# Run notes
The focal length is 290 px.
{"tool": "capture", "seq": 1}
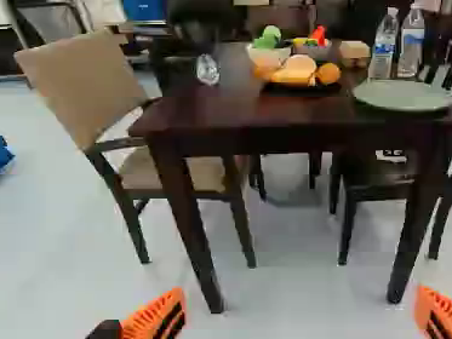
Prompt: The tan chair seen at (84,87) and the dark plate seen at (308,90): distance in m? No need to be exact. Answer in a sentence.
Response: A string stretched from the tan chair seen at (84,87) to the dark plate seen at (308,90) would measure 0.7 m.

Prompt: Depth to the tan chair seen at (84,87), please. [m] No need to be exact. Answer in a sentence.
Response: The photo places the tan chair seen at (84,87) at a depth of 1.0 m.

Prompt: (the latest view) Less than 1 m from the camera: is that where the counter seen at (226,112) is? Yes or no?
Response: Yes

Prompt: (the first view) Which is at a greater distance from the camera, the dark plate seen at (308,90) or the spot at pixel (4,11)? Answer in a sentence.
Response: Of the dark plate seen at (308,90) and the spot at pixel (4,11), the one sitting further away is the spot at pixel (4,11).

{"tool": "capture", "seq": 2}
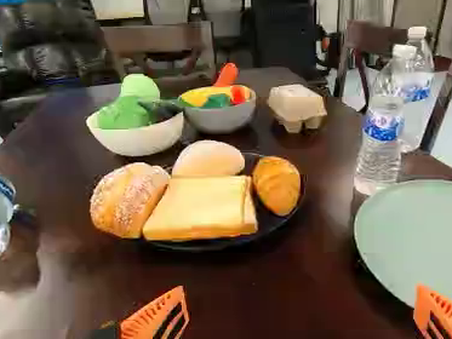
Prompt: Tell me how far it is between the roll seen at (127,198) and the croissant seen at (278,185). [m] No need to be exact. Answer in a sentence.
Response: The straight-line distance between the roll seen at (127,198) and the croissant seen at (278,185) is 0.2 m.

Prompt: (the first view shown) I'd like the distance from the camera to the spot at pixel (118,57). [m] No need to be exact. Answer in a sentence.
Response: In camera coordinates, the spot at pixel (118,57) has a depth of 1.2 m.

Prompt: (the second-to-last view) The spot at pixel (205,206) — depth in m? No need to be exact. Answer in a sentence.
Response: The range from the camera to the spot at pixel (205,206) is 1.6 m.

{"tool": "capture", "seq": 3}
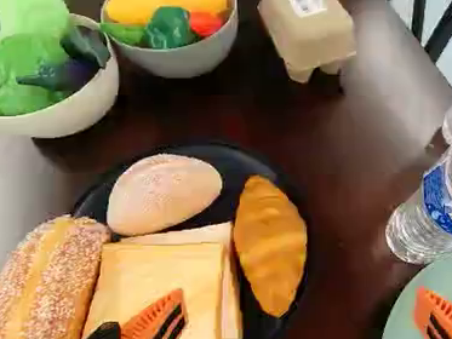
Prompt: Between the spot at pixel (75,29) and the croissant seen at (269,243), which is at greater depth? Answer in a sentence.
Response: Between the spot at pixel (75,29) and the croissant seen at (269,243), the object deeper in the scene is the spot at pixel (75,29).

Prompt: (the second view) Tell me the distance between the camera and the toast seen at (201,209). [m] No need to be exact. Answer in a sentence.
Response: The camera sees the toast seen at (201,209) at a depth of 0.4 m.

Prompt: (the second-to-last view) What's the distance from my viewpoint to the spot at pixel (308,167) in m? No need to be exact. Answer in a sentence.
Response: Measured from the camera, the spot at pixel (308,167) is 0.5 m away.

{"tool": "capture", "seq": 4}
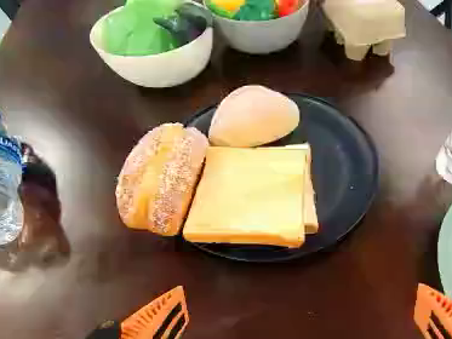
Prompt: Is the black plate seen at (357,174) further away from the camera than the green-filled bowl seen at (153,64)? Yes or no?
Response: No

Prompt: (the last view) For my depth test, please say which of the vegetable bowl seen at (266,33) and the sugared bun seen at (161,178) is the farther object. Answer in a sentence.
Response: When the vegetable bowl seen at (266,33) and the sugared bun seen at (161,178) are compared by camera distance, the farther is the vegetable bowl.

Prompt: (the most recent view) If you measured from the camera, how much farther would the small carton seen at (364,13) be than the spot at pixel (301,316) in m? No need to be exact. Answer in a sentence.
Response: Relative to the camera, the small carton seen at (364,13) is deeper than the spot at pixel (301,316) by 0.2 m.

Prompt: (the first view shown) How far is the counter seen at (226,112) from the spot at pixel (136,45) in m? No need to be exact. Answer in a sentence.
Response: A straight line from the counter seen at (226,112) to the spot at pixel (136,45) would be 3.8 m long.

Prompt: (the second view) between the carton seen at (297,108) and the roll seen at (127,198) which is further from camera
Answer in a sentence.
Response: Between the carton seen at (297,108) and the roll seen at (127,198), the greater distance from the camera belongs to the carton.

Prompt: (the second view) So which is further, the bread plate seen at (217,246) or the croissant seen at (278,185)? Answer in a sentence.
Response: Depth comparison of the bread plate seen at (217,246) and the croissant seen at (278,185): the farther is the croissant.

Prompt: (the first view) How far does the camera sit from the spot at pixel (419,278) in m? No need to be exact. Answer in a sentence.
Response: Relative to the camera, the spot at pixel (419,278) sits at a depth of 1.0 m.

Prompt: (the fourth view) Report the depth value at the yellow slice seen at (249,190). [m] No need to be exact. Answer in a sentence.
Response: Measured from the camera, the yellow slice seen at (249,190) is 0.3 m away.

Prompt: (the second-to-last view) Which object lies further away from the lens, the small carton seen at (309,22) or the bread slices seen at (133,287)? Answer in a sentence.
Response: Between the small carton seen at (309,22) and the bread slices seen at (133,287), the one lying at greater depth is the small carton.

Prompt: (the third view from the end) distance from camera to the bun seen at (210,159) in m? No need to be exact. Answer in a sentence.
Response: From the lens, the bun seen at (210,159) is about 0.5 m away.

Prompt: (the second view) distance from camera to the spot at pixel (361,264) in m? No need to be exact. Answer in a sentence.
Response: The spot at pixel (361,264) appears at a camera distance of 0.3 m.

